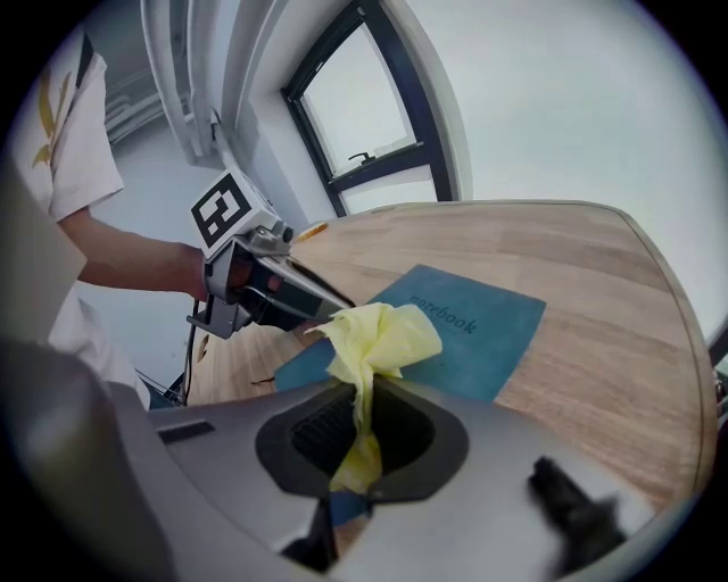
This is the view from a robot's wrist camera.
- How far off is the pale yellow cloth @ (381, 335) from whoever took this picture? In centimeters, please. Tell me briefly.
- Estimated at 11.0 cm.
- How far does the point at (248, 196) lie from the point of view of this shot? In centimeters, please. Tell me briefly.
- Somewhere near 11.8 cm.
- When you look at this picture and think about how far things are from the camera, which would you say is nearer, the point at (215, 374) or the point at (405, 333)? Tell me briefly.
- the point at (405, 333)
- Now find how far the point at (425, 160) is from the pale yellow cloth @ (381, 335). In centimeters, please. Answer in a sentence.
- The distance is about 85.7 cm.
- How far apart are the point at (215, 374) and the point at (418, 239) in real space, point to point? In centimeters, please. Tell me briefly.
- Around 41.7 cm.
